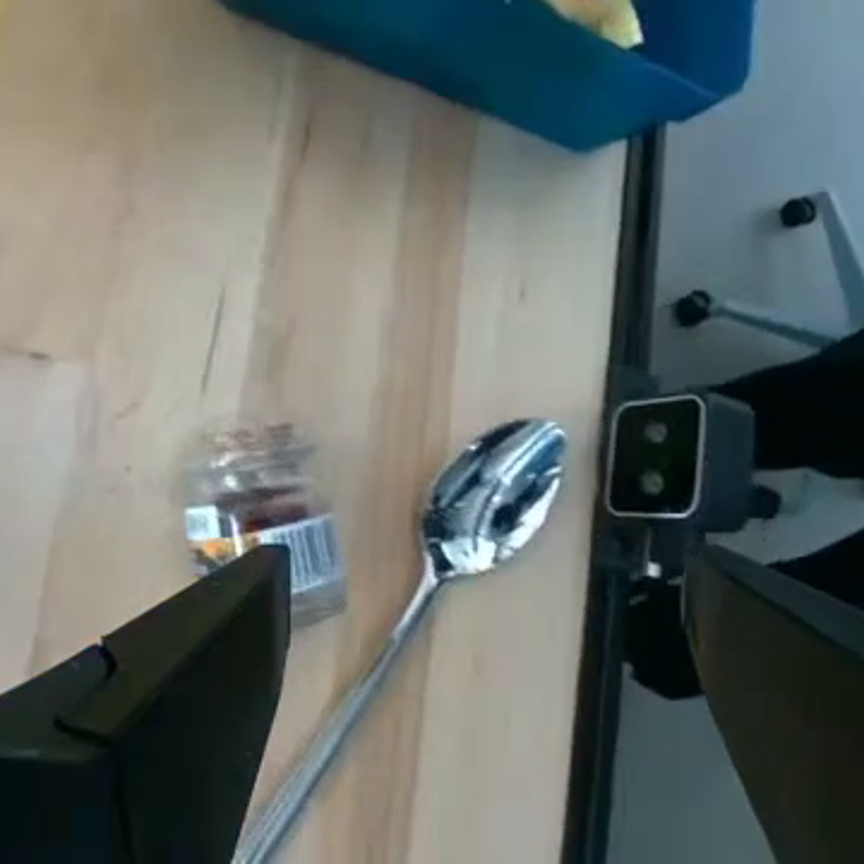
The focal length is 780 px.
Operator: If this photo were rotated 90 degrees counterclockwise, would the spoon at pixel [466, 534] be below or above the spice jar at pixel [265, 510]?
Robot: Above
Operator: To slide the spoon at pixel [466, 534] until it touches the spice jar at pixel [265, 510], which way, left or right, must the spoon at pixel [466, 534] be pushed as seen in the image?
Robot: Left
